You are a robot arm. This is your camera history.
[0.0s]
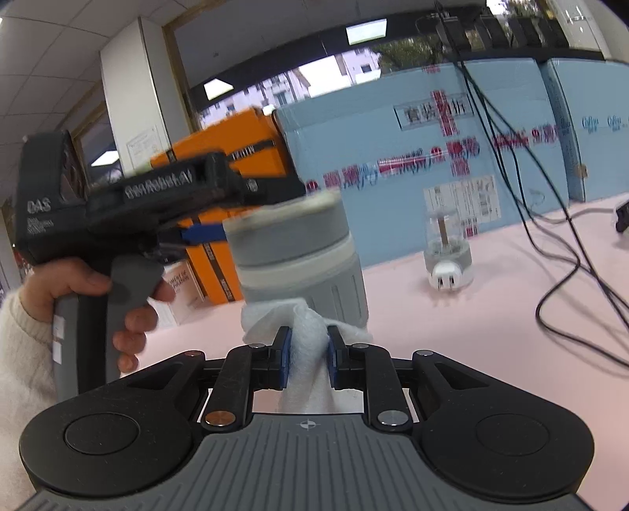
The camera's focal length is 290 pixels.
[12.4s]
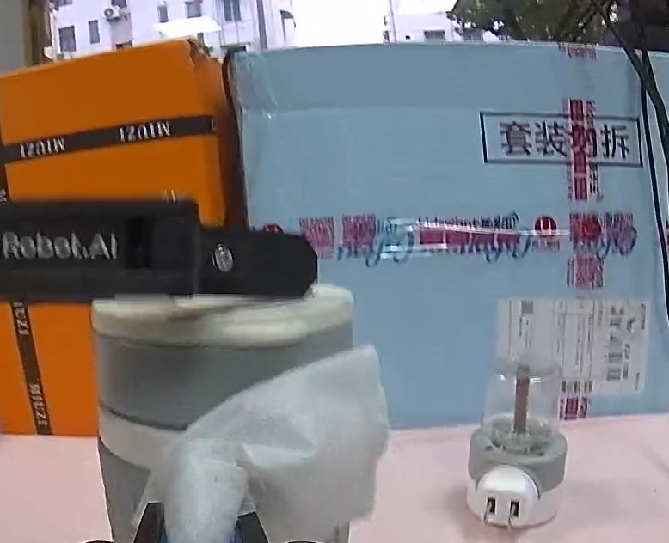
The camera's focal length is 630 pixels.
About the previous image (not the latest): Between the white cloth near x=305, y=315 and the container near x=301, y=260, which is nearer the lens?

The white cloth

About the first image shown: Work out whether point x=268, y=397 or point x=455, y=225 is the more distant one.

Point x=455, y=225

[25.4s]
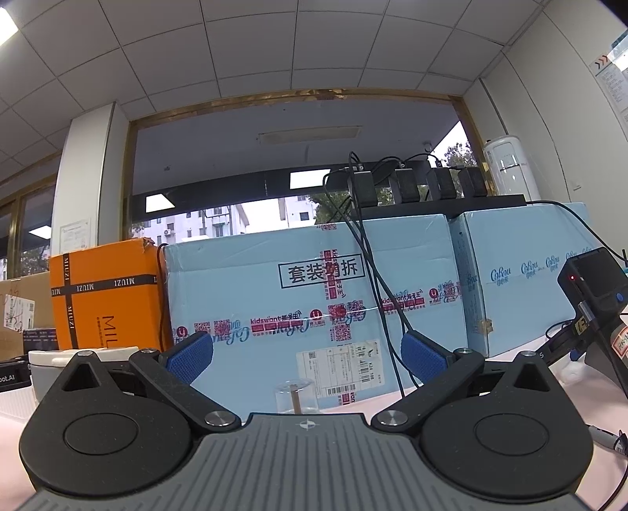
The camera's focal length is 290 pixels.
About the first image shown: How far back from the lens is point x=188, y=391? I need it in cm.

7.0 cm

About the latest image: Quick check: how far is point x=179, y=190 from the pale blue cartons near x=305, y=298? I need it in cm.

401.6 cm

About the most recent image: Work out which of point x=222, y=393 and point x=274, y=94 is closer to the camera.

Point x=222, y=393

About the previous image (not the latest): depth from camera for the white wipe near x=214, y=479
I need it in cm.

11.7 cm

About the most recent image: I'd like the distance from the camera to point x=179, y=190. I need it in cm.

385.9 cm

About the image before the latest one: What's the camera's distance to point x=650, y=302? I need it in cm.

47.1 cm

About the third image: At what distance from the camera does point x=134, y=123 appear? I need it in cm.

220.2 cm

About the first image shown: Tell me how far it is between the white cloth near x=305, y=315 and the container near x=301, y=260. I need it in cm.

4.3 cm

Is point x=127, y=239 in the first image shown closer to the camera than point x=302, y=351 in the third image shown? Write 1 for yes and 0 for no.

1

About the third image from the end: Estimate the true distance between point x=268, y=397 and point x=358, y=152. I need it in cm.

35.6 cm

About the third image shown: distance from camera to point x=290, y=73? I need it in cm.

211.6 cm

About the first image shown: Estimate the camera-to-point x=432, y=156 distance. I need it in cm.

40.4 cm

